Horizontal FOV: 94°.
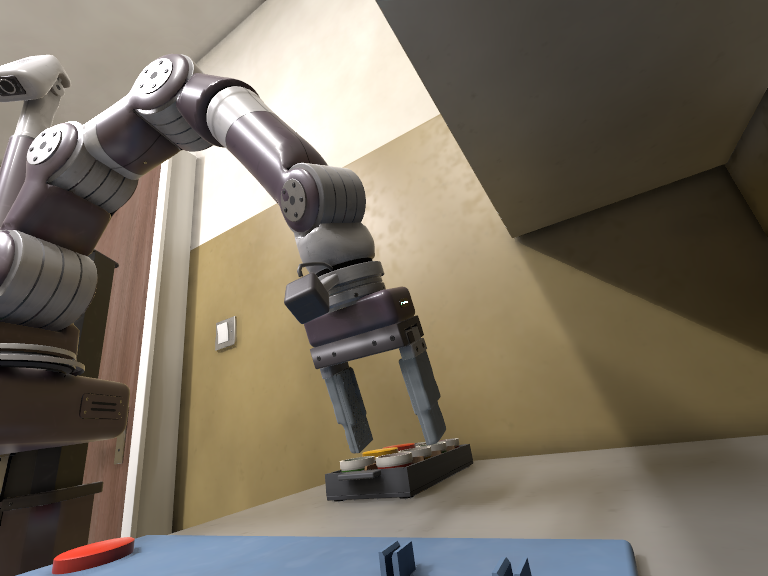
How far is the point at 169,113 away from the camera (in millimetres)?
414

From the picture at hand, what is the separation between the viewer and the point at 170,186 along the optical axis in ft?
4.21

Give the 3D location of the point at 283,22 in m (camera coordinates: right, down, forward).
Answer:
(-0.378, -0.999, 1.345)

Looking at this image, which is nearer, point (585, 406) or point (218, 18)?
point (585, 406)

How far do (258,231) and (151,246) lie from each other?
1.359 ft

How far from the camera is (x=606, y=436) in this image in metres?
0.54

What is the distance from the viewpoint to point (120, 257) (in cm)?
131.1

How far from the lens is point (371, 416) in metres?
0.75

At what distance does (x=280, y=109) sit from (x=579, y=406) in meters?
1.22

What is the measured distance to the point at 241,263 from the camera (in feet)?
3.64

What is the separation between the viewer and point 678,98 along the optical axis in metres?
0.41

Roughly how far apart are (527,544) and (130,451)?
3.667 ft

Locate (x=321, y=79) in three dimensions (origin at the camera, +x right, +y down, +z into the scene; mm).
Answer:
(-199, -662, 1135)

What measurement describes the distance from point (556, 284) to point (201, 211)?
1215 mm

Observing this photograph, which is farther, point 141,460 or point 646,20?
point 141,460

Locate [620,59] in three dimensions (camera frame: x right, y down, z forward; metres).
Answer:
(0.230, -0.222, 0.347)

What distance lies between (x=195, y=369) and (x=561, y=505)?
108.8 cm

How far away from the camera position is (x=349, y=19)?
113.9cm

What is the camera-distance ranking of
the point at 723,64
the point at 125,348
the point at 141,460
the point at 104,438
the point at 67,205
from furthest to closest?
the point at 125,348, the point at 141,460, the point at 104,438, the point at 67,205, the point at 723,64

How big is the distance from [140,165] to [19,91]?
0.44 meters

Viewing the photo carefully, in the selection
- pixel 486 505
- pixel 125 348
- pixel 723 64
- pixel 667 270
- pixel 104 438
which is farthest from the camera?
pixel 125 348

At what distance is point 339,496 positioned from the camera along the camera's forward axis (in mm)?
424

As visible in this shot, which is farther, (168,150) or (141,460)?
(141,460)
